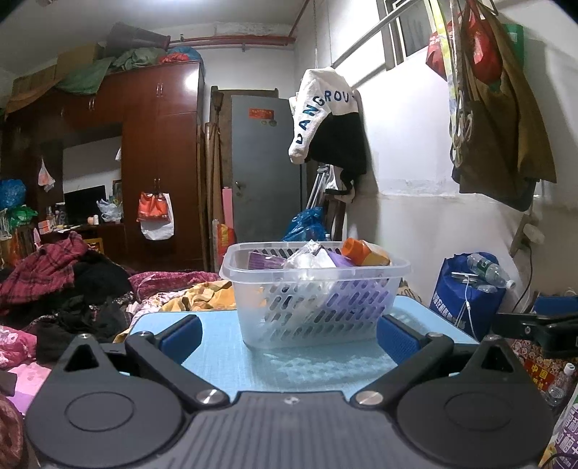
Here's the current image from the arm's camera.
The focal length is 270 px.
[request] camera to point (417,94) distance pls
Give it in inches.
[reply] 37.1 inches
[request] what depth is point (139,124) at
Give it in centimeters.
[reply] 205.7 centimeters
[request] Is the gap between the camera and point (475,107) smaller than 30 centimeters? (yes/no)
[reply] no
